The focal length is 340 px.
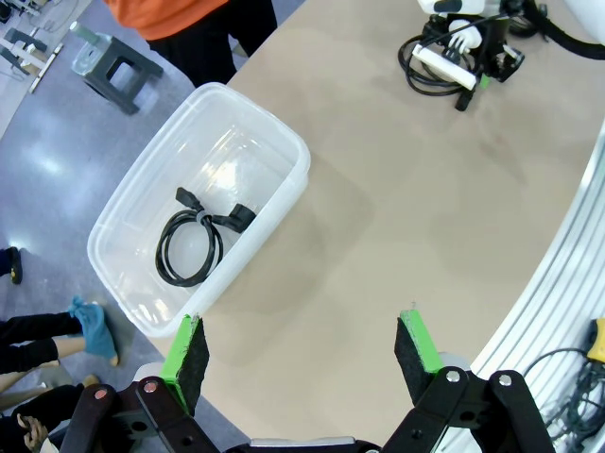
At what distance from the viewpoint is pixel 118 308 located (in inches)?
62.27

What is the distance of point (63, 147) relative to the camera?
1.85m

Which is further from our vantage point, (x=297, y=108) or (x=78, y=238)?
(x=78, y=238)

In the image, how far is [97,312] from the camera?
4.996 ft

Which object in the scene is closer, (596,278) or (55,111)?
(596,278)

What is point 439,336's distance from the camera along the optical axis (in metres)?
0.44

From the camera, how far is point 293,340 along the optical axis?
0.49 m

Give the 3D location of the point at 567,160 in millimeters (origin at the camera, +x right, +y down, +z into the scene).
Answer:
(430, -116, 427)

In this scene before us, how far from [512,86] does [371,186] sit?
30.9 cm

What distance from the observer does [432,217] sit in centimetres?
46.8

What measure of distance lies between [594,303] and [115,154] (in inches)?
83.85

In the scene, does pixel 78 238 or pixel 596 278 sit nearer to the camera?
pixel 596 278

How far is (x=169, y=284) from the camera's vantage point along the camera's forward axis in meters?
0.50

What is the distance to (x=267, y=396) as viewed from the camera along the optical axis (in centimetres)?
48.4

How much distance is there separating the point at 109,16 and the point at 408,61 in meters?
2.62

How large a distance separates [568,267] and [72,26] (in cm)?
209.9

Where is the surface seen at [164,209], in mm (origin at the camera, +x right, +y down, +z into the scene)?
(-228, -39, 542)

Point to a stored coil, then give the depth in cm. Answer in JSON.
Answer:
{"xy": [200, 223], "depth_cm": 49.5}
